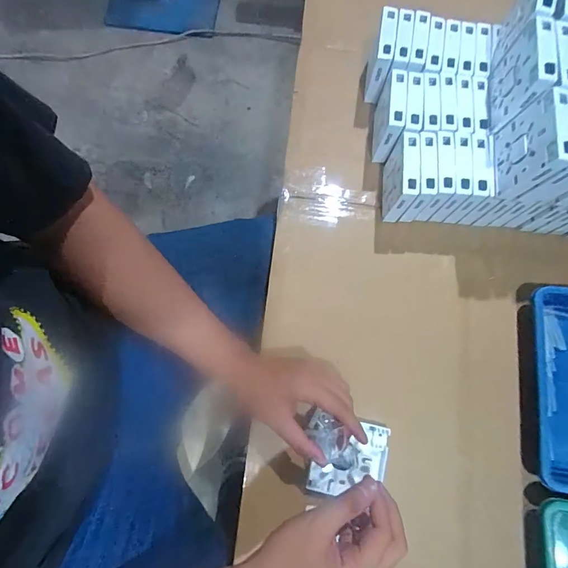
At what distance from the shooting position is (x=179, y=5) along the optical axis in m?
1.53

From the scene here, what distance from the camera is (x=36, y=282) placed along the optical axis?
14.25 inches

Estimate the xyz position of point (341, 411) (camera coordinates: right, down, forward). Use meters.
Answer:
(0.061, 0.135, 0.389)

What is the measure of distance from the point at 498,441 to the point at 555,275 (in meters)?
0.24

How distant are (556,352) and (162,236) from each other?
54.2 cm

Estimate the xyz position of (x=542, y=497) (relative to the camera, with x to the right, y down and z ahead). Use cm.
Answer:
(29.9, 24.7, 42.4)

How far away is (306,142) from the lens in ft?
1.81

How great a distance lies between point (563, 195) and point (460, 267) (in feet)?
0.46

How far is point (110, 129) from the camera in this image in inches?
55.07

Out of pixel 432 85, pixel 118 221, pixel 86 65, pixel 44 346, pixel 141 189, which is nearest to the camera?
pixel 44 346

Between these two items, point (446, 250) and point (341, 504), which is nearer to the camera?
point (341, 504)

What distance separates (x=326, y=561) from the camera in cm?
30.5

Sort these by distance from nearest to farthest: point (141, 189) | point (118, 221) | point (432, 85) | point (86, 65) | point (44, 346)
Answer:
point (44, 346), point (118, 221), point (432, 85), point (141, 189), point (86, 65)

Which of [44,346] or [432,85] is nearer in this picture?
[44,346]

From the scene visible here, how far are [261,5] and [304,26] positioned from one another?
1208 millimetres

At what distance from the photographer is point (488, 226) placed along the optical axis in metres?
0.53

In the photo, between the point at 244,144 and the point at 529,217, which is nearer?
the point at 529,217

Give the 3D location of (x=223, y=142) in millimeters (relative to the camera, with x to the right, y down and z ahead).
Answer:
(-232, -543, 1407)

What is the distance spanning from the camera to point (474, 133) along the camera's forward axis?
0.46 metres

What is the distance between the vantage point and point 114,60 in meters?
1.46

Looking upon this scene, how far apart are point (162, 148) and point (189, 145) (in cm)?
10.5

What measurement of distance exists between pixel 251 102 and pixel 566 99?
4.067 ft

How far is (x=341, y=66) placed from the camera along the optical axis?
0.57 m
